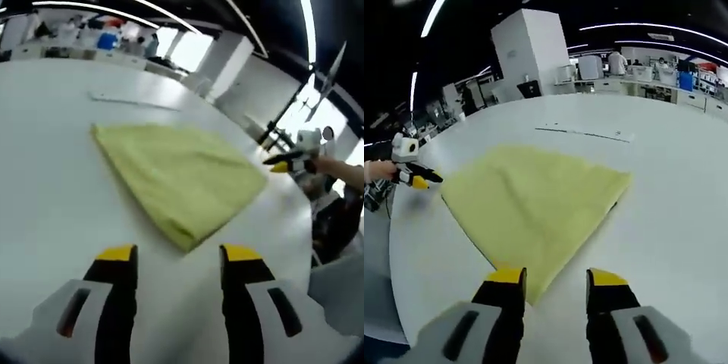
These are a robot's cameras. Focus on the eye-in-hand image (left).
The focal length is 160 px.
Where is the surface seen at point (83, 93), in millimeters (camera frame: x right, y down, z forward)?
(-222, -199, 273)

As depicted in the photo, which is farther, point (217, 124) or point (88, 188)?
point (217, 124)

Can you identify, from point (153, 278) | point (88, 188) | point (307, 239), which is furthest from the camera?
point (307, 239)

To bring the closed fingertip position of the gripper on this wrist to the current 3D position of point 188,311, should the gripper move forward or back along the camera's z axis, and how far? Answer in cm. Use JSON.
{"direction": "back", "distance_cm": 2.2}

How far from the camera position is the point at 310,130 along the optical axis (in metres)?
0.31

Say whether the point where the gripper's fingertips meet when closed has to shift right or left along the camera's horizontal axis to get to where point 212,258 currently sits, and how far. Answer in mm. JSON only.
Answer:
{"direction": "right", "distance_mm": 39}

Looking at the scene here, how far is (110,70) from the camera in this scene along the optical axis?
526 mm

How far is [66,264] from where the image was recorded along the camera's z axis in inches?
3.35

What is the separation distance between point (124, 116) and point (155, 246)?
251 mm

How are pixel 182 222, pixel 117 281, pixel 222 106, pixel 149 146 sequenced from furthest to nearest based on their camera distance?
pixel 222 106, pixel 149 146, pixel 182 222, pixel 117 281

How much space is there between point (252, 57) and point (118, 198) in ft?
17.98

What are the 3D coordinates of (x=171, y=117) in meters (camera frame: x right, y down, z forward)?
(-0.027, -0.166, 0.389)

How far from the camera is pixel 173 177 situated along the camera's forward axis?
0.21m

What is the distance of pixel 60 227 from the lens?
0.10 meters

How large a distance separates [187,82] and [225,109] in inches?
90.42

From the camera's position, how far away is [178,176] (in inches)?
8.51

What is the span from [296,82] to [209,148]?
15.914 ft

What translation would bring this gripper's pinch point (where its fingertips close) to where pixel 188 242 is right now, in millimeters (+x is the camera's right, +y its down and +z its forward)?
(13, 11, 22)

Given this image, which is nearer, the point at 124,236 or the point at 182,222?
the point at 124,236

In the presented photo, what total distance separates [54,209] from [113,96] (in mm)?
319

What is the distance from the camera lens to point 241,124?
164.55 inches

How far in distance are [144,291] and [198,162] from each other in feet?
0.71

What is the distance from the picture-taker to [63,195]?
0.397 ft

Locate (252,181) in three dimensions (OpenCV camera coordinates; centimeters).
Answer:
(16.4, 0.0, 34.9)

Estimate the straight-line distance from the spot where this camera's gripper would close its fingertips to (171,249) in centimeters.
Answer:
2.4

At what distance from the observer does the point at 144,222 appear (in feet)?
0.49

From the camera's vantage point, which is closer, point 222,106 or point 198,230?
point 198,230
